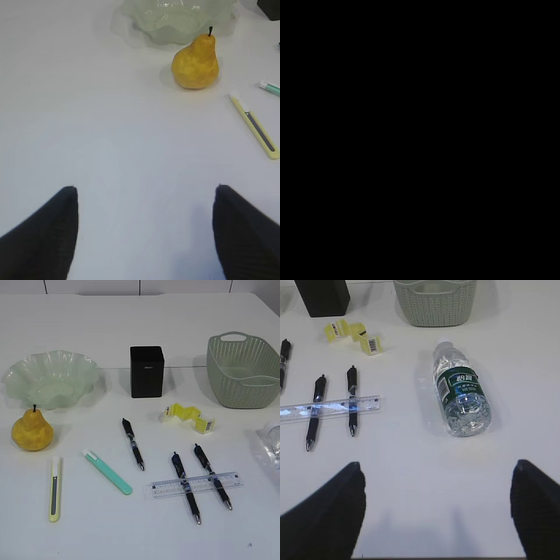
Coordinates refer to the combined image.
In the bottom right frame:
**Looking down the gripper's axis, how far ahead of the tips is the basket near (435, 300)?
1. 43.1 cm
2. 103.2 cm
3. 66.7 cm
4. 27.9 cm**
1

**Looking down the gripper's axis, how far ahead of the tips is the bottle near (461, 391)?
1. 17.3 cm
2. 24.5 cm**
2

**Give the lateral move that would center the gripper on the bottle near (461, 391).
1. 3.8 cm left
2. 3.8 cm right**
2

